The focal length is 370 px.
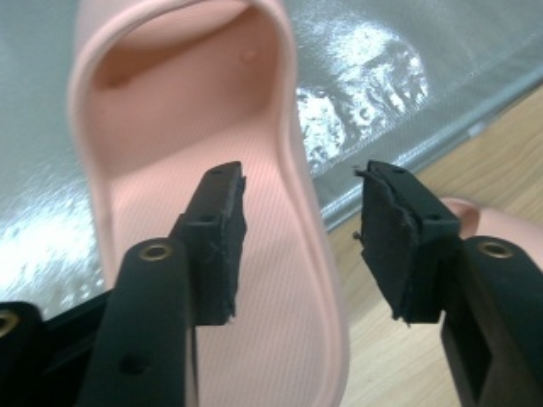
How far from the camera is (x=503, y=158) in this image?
40.9 cm

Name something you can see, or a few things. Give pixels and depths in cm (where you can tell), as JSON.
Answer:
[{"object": "slipper", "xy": [175, 111]}, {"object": "table", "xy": [531, 161], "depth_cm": 41.0}]

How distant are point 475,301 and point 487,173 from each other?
396 millimetres

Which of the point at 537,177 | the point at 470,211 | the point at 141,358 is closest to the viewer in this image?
the point at 141,358

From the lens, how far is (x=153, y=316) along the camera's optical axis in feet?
0.18

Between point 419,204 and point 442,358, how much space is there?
327mm

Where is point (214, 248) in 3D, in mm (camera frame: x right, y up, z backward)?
(-11, -9, -73)

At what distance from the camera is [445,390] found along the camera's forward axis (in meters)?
0.34

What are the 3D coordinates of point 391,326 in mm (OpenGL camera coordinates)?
(115, -118, -351)

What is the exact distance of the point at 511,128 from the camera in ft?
1.38

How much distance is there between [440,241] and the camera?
78mm

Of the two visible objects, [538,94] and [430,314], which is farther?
[538,94]

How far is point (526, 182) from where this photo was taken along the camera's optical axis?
40.3cm

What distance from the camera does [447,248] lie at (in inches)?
3.09

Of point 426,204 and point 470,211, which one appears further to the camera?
point 470,211

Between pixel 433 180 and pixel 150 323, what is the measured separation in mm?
395

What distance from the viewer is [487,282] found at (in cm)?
6.5

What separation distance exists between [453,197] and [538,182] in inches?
4.17
